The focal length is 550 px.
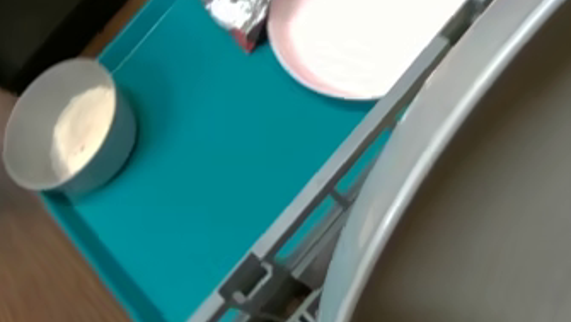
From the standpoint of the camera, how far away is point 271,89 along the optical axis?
468mm

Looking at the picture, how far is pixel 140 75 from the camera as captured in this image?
53.2cm

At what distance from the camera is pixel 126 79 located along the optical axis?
537mm

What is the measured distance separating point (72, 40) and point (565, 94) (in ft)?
1.76

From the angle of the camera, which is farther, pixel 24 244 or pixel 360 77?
pixel 24 244

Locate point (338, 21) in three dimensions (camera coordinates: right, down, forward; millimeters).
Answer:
(45, -116, 463)

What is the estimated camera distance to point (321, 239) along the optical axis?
13.27 inches

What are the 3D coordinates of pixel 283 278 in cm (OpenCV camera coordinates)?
(-0.1, 7.1, 33.3)

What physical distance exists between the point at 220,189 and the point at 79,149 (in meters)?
0.15

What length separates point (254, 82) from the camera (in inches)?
18.77

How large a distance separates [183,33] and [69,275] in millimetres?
242

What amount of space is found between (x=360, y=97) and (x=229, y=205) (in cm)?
13.3

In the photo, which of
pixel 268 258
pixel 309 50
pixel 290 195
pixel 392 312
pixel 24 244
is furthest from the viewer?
pixel 24 244

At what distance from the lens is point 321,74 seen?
444 mm

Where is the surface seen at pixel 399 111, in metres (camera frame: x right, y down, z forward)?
(0.064, -0.027, 0.306)

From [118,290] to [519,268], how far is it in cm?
36.9

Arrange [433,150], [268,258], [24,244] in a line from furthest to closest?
[24,244]
[268,258]
[433,150]

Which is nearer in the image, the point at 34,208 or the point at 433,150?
the point at 433,150

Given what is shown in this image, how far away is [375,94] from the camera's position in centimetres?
41.5

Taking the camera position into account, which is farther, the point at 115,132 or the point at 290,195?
the point at 115,132

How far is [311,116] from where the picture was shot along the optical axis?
0.44 metres

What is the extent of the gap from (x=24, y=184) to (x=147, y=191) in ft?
0.35

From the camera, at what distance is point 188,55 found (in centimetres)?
51.8
